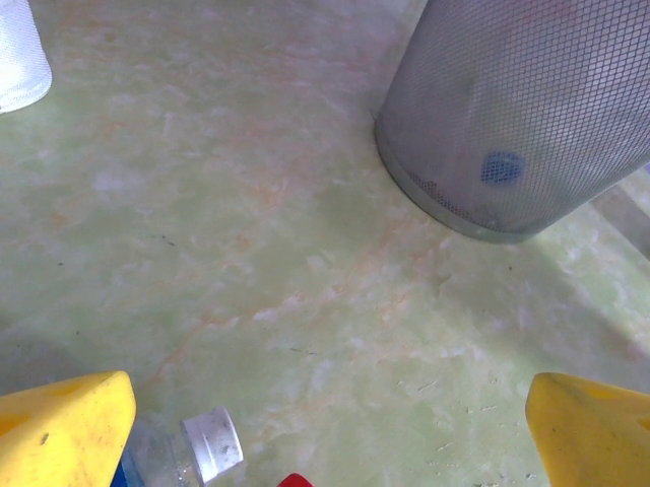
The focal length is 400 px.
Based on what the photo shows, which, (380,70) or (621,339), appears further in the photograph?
(380,70)

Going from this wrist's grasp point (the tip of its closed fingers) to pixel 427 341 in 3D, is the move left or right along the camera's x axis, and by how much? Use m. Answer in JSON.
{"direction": "right", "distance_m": 0.075}

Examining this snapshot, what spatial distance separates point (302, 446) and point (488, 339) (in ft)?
0.557

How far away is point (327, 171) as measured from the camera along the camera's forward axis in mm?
358

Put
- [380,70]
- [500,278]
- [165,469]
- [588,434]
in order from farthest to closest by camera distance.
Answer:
[380,70], [500,278], [165,469], [588,434]

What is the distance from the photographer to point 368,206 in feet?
1.150

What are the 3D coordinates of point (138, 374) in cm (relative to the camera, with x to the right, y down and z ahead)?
(-10.7, 7.6, 22.8)

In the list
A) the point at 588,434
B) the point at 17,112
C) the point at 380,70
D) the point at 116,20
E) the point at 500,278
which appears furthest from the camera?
the point at 380,70

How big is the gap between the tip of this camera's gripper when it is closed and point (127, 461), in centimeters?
16.9

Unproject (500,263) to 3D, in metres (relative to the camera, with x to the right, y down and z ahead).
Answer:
(0.160, 0.018, 0.363)

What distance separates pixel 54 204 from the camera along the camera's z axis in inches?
10.46

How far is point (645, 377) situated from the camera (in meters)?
0.343

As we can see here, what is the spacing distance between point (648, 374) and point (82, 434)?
1.422 feet

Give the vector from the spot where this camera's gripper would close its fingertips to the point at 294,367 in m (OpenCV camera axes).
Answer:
(-0.021, 0.051, 0.162)

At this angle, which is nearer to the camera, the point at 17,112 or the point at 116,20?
the point at 17,112

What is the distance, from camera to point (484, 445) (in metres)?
0.268

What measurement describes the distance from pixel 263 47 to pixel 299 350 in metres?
0.328

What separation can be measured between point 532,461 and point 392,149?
0.270m

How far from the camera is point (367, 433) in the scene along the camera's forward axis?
250 millimetres

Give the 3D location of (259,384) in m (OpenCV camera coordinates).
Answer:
(-0.040, 0.087, 0.246)

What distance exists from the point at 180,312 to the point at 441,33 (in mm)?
273

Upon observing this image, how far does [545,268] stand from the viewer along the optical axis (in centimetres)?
37.8

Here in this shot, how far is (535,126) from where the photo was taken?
10.55 inches

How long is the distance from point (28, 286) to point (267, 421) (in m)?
0.163

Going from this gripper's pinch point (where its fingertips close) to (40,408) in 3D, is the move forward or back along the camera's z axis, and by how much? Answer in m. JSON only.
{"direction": "back", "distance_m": 0.024}

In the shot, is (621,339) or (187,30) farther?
(187,30)

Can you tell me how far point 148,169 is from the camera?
0.302 meters
